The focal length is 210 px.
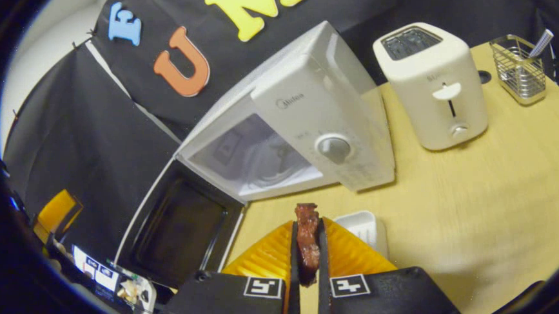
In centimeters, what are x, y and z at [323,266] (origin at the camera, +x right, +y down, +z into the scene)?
(2.0, 6.3, 8.8)

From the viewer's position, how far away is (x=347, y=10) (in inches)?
16.53

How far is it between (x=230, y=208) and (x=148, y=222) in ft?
0.695

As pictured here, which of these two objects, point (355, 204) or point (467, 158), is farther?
point (355, 204)

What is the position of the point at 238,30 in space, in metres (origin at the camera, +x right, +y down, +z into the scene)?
(-0.154, -0.486, 0.573)

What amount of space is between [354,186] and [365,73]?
251 mm

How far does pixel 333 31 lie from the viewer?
0.306 meters

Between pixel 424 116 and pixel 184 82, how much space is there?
914mm

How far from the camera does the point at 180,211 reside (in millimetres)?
415

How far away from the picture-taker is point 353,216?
251mm

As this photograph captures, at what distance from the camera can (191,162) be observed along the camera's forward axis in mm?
446

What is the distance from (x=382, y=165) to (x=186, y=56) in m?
0.842

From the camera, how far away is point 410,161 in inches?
11.39

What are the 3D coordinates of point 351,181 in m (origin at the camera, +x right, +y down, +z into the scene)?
(0.106, 0.044, 0.292)

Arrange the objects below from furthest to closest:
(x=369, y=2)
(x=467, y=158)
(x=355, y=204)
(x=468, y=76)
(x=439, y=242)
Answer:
(x=369, y=2) > (x=355, y=204) > (x=467, y=158) > (x=439, y=242) > (x=468, y=76)

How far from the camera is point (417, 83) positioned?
0.187 metres

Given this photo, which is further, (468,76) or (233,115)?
(233,115)

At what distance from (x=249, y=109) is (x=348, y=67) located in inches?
6.31

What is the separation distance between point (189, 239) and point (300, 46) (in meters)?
0.477

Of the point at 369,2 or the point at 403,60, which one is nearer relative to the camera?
the point at 403,60

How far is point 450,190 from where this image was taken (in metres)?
0.206

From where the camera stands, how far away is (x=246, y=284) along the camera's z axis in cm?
6.9

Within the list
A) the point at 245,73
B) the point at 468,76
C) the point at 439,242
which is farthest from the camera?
the point at 245,73
